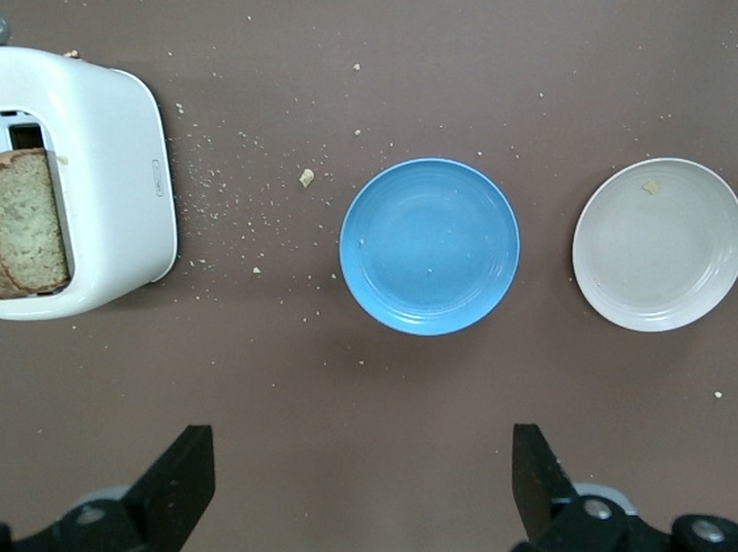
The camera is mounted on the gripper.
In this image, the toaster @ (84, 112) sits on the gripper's left.
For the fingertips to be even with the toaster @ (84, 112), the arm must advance 25.9 cm.
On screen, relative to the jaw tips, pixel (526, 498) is lower.
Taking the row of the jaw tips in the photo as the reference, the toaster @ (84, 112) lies above it.
